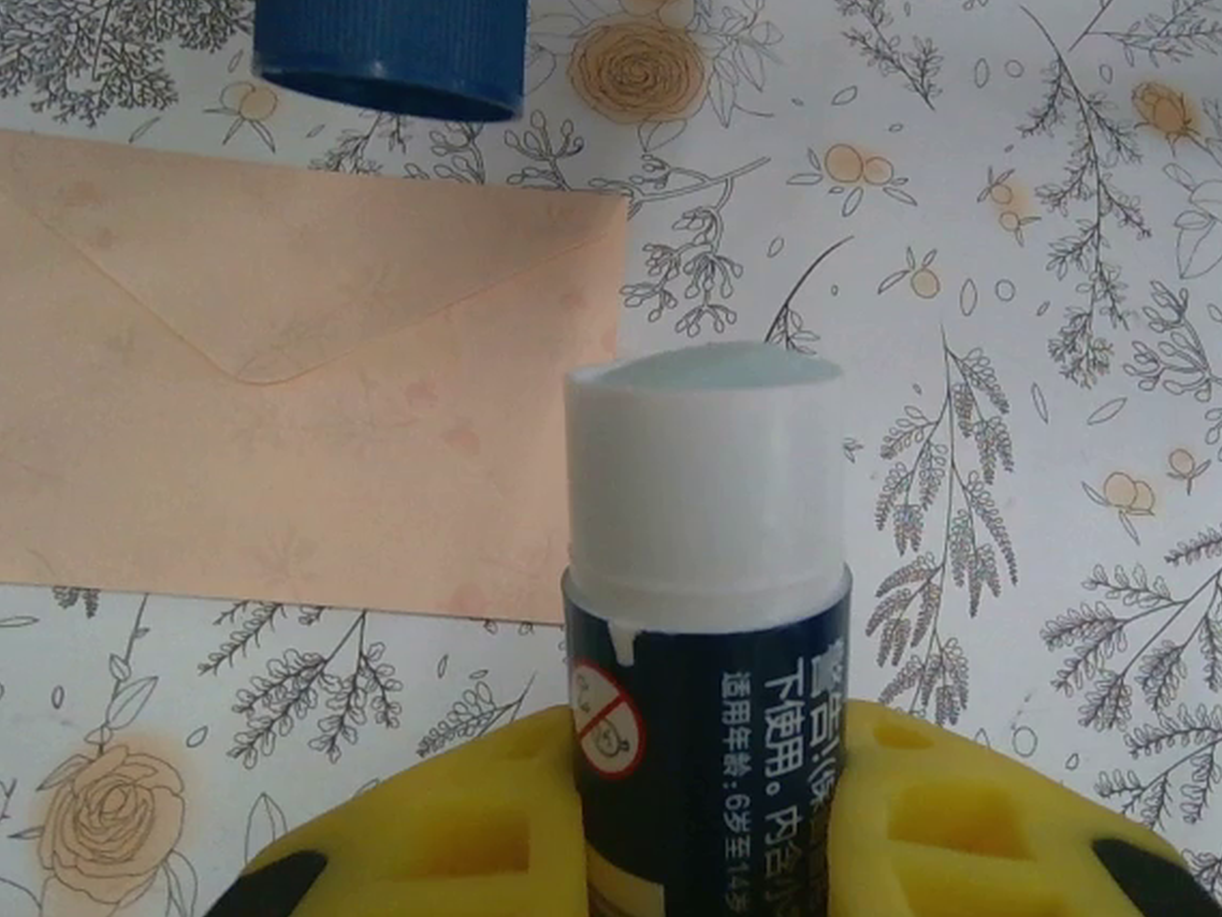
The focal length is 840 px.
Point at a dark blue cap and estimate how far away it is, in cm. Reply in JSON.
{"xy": [387, 20], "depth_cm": 7.2}
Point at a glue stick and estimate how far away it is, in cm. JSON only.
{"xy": [707, 585], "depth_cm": 6.3}
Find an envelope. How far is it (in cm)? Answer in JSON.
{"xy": [282, 379], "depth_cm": 19.7}
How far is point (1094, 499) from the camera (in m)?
0.211
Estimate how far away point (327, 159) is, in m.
0.220
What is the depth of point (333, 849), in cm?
6.6
